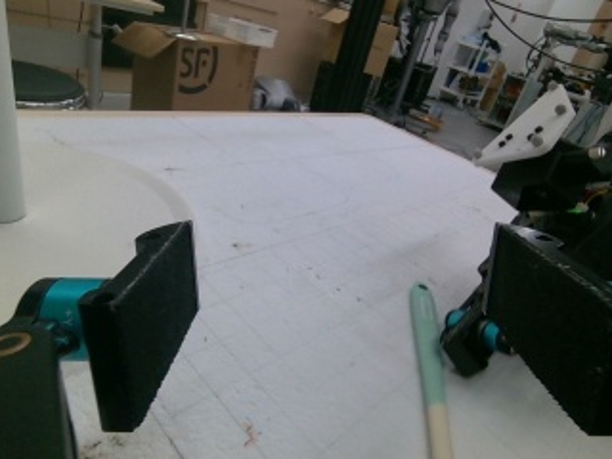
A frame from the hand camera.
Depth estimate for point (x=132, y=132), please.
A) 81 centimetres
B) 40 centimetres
B
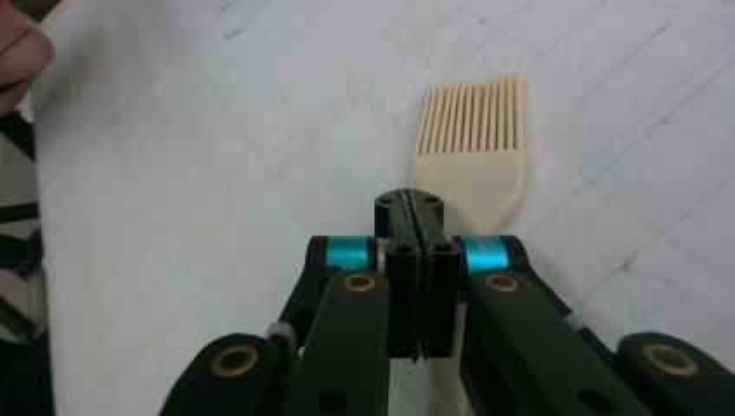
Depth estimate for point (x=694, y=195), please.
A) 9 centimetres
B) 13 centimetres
A
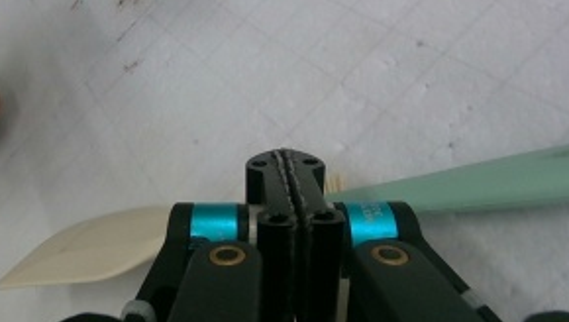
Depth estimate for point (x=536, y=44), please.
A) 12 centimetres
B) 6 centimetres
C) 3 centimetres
A
